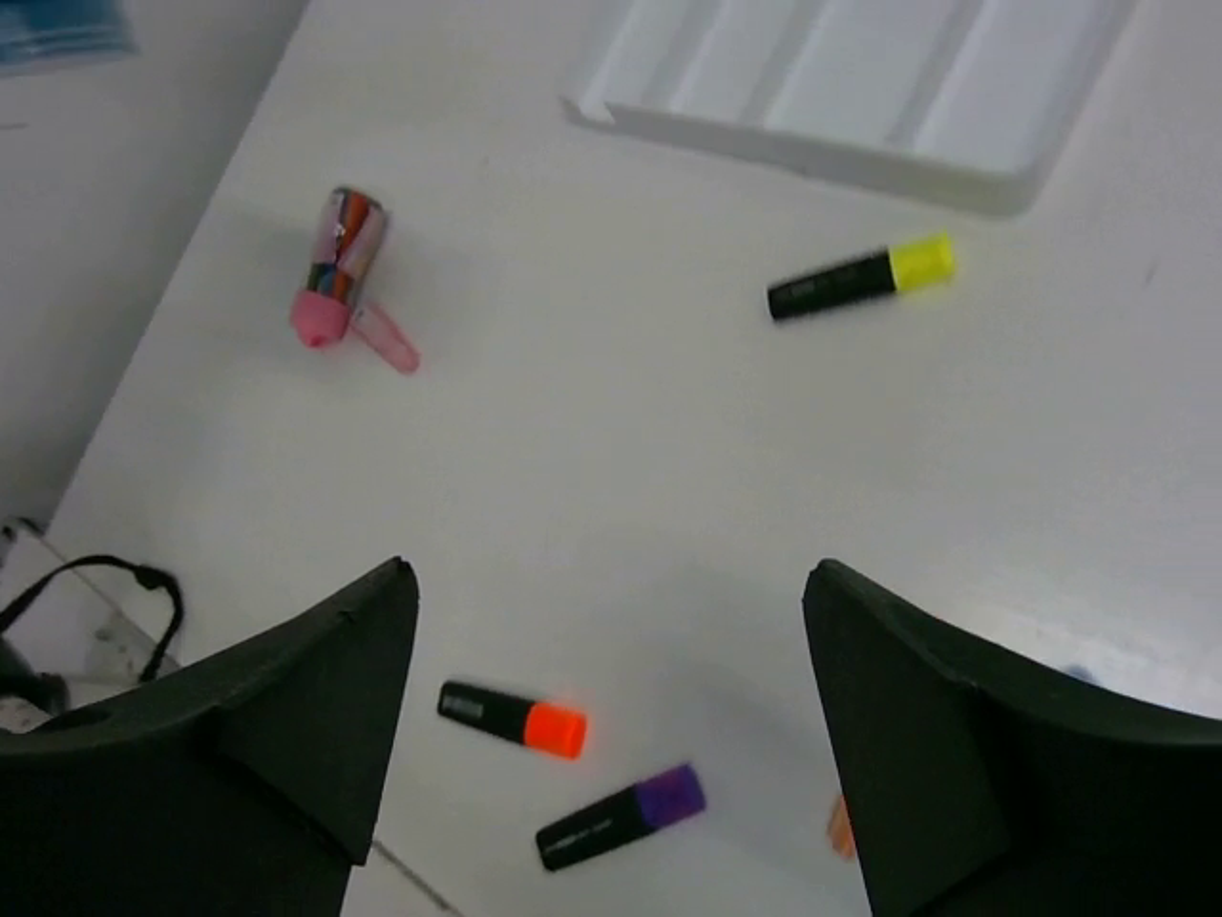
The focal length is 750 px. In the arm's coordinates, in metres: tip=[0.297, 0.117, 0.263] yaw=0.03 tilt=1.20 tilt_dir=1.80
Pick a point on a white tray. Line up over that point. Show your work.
White tray: at (936, 100)
Spot straight below the gripper: (870, 647)
Offset right in the image ≈ 0.072 m
Offset up in the image ≈ 0.315 m
Image right, in the arm's axes = (cos(yaw), sin(yaw)) = (cos(0.03), sin(0.03)) = (1.000, 0.030)
Image up, in the arm's axes = (-sin(yaw), cos(yaw)) = (-0.030, 1.000)
Move = offset right × image right + offset up × image up = 0.072 × (1.000, 0.030) + 0.315 × (-0.030, 1.000) = (0.063, 0.317) m
Goal = tip + move = (0.297, 0.117) + (0.063, 0.317) = (0.360, 0.434) m
Distance to move = √(0.063² + 0.317²) = 0.323 m
Lined up before the move (within 0.02 m)? 0.323 ≥ 0.02, so no
